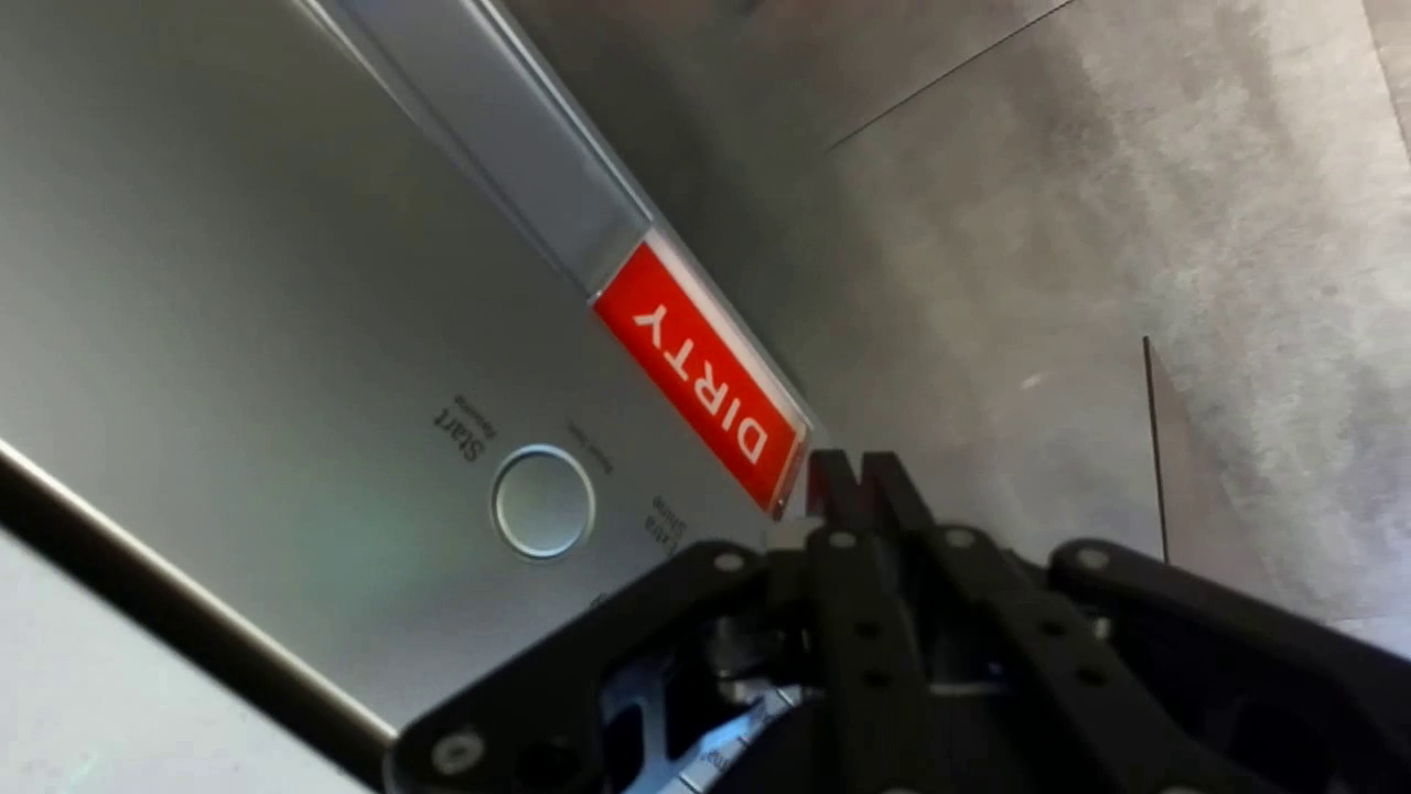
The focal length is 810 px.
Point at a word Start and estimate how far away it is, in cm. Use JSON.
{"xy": [458, 435], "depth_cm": 15.0}
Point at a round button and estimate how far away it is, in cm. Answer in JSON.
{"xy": [542, 505], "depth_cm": 15.8}
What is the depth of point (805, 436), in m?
0.240
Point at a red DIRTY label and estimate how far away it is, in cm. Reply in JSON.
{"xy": [702, 376], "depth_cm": 21.2}
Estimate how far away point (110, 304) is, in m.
0.117
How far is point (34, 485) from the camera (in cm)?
11.0
